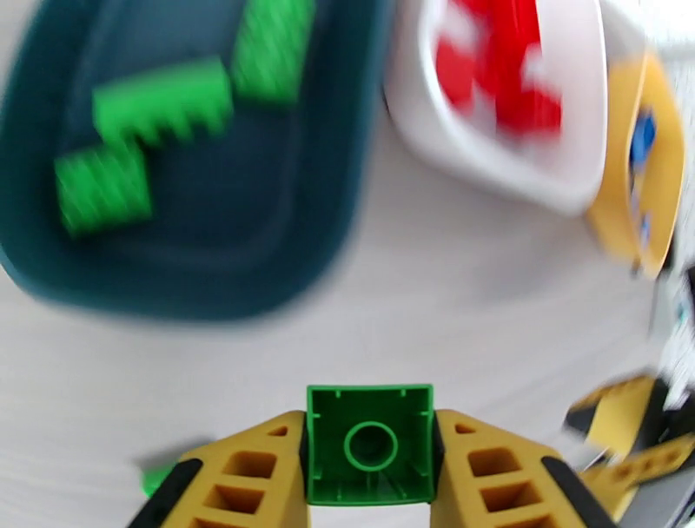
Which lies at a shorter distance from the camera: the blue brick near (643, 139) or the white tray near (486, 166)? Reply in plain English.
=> The white tray sits closer.
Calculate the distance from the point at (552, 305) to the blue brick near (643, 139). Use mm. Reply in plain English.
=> That's roughly 250 mm.
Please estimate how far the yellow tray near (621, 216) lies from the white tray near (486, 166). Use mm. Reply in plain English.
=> The distance is about 178 mm.
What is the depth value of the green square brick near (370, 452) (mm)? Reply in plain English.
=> I'd say 80 mm.
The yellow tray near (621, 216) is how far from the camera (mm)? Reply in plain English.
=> 239 mm or so.
